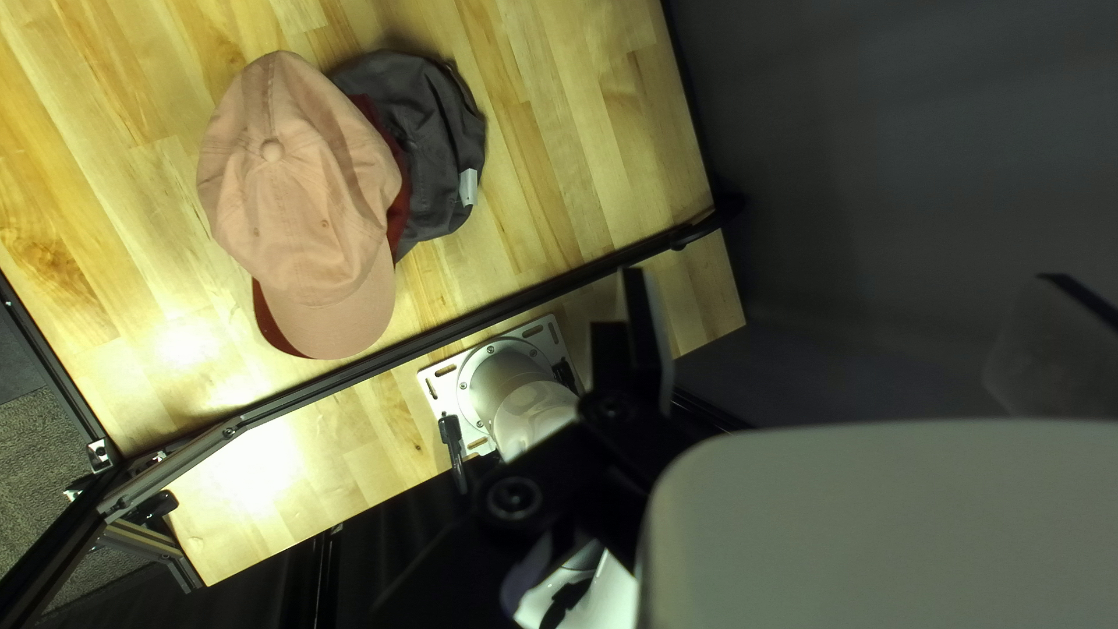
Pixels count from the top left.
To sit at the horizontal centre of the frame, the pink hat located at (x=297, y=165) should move right.
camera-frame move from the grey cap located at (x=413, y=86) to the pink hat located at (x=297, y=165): 77 millimeters to the left, 101 millimeters down and 91 millimeters back
